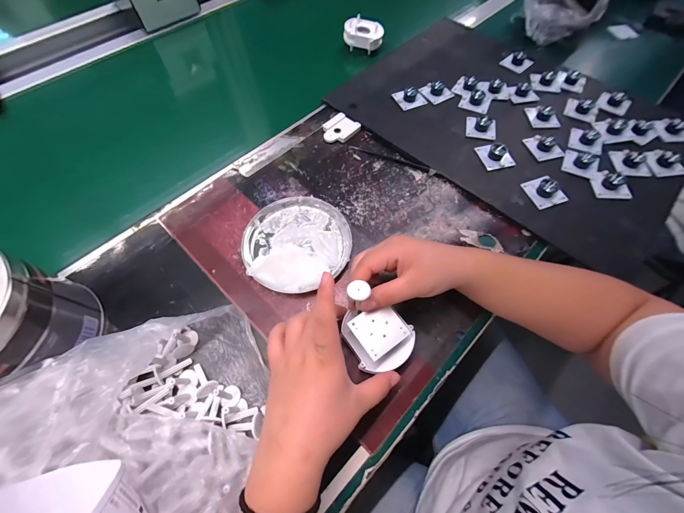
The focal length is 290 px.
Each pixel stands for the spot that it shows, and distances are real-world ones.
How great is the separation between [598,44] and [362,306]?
0.848 metres

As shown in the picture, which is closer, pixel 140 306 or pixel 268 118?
pixel 140 306

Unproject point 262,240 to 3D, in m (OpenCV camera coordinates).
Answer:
(-0.099, -0.020, 0.362)

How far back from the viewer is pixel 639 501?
18.2 centimetres

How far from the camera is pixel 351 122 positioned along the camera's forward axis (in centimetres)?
44.9

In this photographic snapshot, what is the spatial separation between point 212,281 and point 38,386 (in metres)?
0.158

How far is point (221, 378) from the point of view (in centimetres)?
29.2

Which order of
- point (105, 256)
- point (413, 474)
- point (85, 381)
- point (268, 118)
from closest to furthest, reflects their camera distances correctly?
point (85, 381) < point (105, 256) < point (413, 474) < point (268, 118)

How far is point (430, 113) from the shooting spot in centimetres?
45.1

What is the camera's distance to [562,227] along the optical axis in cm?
35.9

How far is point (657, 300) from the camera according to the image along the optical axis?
27.4cm

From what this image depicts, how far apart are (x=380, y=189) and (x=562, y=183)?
0.242 metres

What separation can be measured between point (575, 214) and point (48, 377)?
557 millimetres

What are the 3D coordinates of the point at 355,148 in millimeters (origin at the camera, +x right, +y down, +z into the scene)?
(21, -161, 435)

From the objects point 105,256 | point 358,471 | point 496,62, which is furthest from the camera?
point 496,62

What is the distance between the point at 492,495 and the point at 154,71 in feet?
2.961

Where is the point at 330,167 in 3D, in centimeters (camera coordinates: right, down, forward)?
(-1.6, -12.8, 41.7)

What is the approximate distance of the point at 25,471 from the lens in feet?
0.673

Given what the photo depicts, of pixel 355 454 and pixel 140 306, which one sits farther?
pixel 140 306

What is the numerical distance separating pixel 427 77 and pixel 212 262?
0.464 metres

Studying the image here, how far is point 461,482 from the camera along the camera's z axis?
0.327 metres

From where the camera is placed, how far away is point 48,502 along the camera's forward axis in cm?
18.5

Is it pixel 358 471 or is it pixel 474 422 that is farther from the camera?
pixel 474 422
